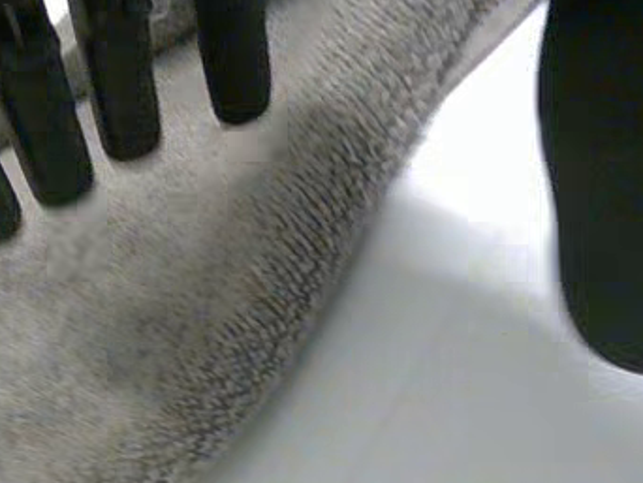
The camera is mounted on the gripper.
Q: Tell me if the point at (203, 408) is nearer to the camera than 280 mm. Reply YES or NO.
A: YES
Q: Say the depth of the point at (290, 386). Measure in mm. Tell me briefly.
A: About 182 mm from the camera.
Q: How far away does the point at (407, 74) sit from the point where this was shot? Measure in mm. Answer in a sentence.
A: It's 212 mm away.
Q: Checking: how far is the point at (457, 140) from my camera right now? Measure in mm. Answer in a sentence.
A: The depth is 199 mm.
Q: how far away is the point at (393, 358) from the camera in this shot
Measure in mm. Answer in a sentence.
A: It's 171 mm away.
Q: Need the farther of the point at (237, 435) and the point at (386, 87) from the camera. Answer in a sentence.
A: The more distant is the point at (386, 87).
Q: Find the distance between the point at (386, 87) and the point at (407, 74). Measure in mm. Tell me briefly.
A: About 7 mm apart.
